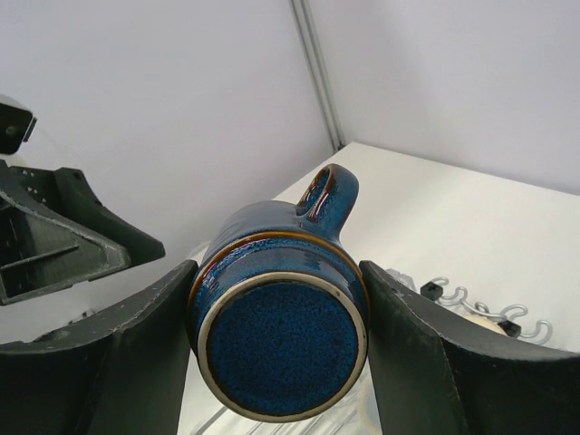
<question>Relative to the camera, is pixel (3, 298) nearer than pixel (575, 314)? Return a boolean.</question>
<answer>true</answer>
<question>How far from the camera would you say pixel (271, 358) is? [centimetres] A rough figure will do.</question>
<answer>10</answer>
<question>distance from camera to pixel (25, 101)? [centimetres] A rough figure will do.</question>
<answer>58</answer>
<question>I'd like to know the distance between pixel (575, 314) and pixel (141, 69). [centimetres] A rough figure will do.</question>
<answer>78</answer>
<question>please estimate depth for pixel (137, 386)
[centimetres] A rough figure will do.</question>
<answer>8</answer>
